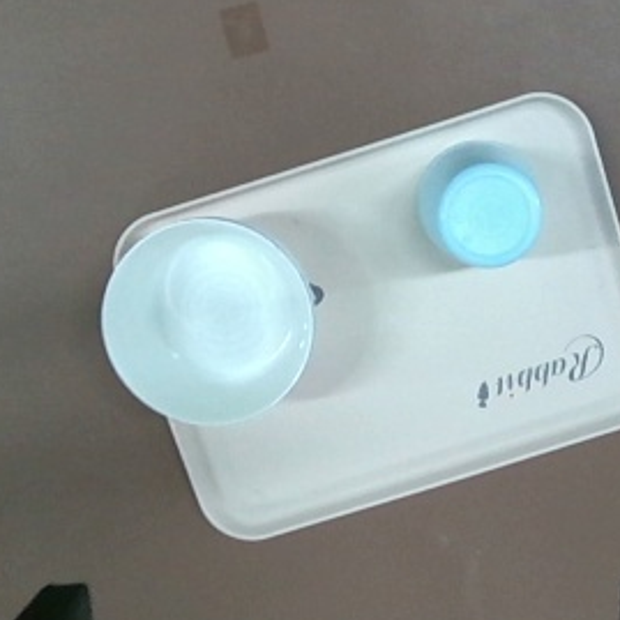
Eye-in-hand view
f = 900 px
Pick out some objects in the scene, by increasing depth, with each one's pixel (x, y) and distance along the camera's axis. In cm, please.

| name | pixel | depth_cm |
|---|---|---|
| light blue cup | [478, 203] | 47.4 |
| white cup | [206, 321] | 54.6 |

